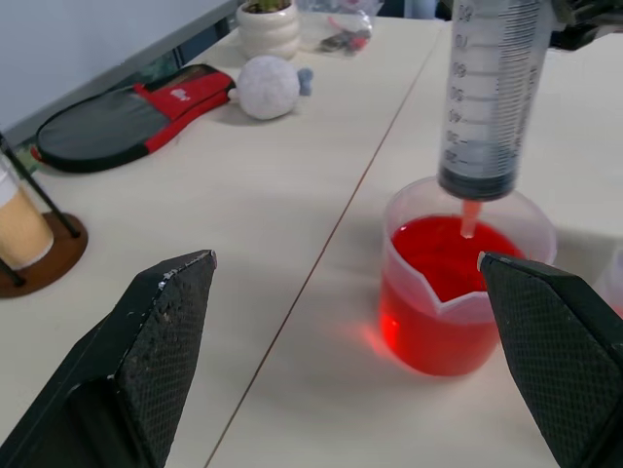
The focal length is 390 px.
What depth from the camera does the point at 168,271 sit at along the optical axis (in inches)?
3.03

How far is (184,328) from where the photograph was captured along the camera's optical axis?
0.258 feet

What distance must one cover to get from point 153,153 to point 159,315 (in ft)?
1.437

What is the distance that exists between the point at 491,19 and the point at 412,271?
0.381ft

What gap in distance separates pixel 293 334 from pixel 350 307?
49 millimetres

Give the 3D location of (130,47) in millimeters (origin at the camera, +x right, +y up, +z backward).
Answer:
(-335, 355, -713)

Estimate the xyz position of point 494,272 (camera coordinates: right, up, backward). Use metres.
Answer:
(0.046, -0.009, -0.095)

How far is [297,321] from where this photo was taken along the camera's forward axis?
291 millimetres

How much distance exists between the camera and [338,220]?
0.362 metres

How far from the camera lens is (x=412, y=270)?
19.9 cm

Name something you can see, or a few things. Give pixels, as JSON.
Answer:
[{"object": "red liquid", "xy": [443, 256]}]

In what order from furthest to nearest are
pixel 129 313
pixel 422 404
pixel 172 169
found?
pixel 172 169 > pixel 422 404 > pixel 129 313

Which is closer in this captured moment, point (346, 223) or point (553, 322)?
point (553, 322)

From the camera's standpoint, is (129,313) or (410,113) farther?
(410,113)

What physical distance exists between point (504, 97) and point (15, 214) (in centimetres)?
35.5

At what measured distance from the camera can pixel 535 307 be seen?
0.254ft

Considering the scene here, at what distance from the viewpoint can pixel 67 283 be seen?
0.335m

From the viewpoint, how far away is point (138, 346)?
62mm
